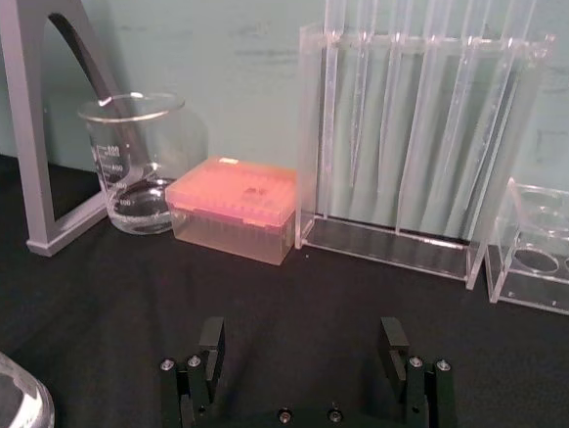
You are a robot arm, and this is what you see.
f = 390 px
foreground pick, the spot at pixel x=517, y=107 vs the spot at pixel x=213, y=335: the spot at pixel x=213, y=335
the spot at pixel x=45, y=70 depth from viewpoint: 45.5 centimeters
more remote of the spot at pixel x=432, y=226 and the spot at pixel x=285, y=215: the spot at pixel x=432, y=226
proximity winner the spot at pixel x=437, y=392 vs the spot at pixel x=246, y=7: the spot at pixel x=437, y=392
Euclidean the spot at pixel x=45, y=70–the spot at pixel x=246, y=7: 28.1 centimeters
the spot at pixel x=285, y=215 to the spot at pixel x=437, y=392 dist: 21.0 centimeters
